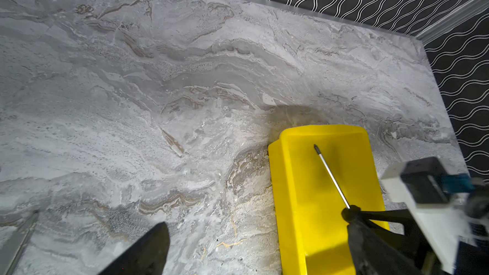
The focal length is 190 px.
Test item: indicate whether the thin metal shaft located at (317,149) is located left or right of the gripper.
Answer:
Right.
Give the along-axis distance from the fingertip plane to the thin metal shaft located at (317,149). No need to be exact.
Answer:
23 cm.
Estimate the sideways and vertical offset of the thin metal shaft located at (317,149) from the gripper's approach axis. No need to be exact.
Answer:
11 cm to the right and 9 cm down.
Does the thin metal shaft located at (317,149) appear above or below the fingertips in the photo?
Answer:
Above.
